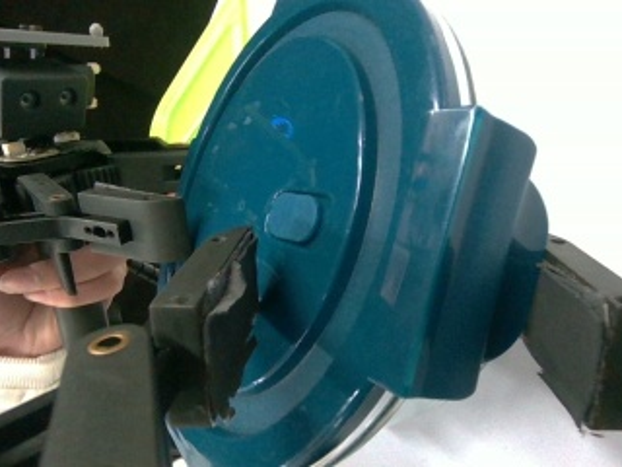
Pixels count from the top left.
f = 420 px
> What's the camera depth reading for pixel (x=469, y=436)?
128 millimeters
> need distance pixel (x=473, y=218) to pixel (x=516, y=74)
108 millimeters
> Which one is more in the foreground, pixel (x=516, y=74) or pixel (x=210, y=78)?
pixel (x=516, y=74)
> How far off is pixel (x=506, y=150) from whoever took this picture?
73 millimeters
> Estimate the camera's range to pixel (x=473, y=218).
72 millimeters
